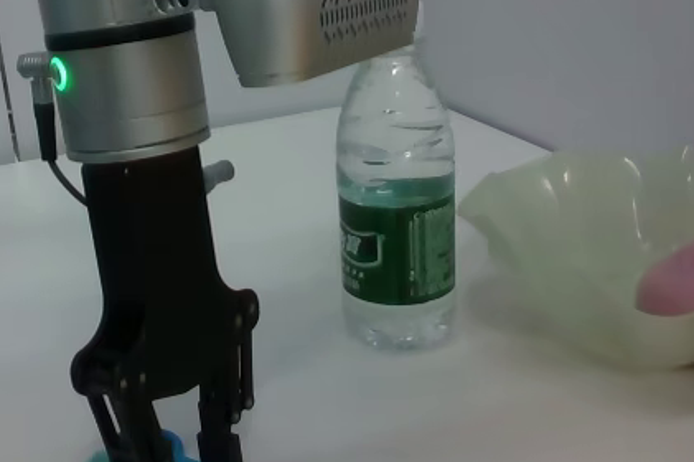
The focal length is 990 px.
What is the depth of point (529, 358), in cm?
50.8
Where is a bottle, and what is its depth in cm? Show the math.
Location: (396, 207)
Endpoints: (338, 198), (454, 198)
Size in pixels = 454 - 338 = 116 px
True size ~ 5.8 cm
Depth = focal length * true size / size in pixels = 990 * 5.8 / 116 = 49.5 cm
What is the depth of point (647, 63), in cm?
68.8
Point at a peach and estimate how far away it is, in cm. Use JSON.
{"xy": [684, 278], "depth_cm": 48.5}
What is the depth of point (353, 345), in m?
0.537
